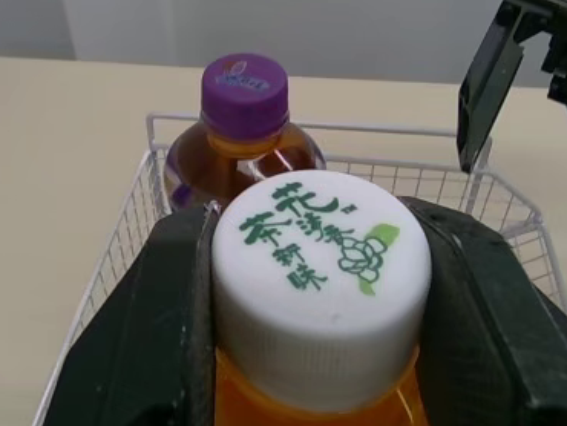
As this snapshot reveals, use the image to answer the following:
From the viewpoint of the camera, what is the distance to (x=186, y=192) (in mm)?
205

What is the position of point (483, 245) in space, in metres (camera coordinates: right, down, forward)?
(0.025, 0.004, 0.079)

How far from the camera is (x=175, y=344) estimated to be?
0.064m

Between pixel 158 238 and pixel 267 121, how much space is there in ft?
0.351

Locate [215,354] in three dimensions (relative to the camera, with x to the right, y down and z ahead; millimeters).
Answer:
(-10, 20, 87)

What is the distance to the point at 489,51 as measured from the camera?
0.223 metres

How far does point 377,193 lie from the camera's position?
9.2cm

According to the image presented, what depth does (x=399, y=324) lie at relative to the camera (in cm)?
7.9

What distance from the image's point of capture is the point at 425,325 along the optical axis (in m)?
0.085

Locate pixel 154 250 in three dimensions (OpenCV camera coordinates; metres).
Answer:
(-0.017, 0.005, 0.079)

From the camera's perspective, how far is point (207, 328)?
80 millimetres

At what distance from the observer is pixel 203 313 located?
0.256ft

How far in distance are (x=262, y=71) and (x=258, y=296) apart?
12.0 cm

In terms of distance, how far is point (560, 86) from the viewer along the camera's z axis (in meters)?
0.220

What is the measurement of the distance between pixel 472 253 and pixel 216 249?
0.034 meters
